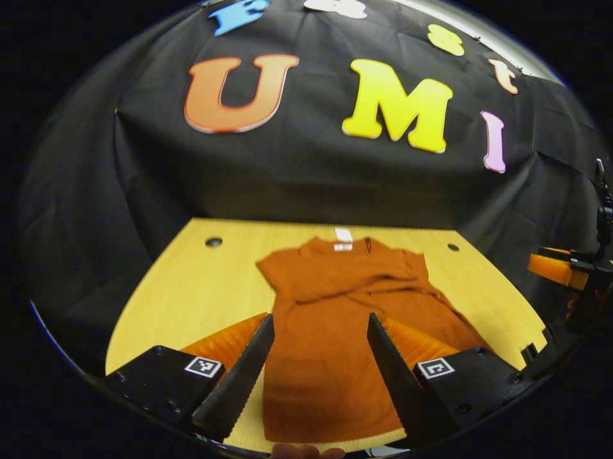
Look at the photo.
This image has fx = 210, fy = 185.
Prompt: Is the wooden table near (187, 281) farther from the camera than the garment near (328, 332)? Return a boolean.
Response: true

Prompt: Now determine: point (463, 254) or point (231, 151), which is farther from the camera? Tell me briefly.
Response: I think point (463, 254).

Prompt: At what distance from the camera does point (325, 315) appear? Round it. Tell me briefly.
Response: About 14 inches.

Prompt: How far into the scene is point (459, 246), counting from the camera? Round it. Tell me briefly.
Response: About 25 inches.

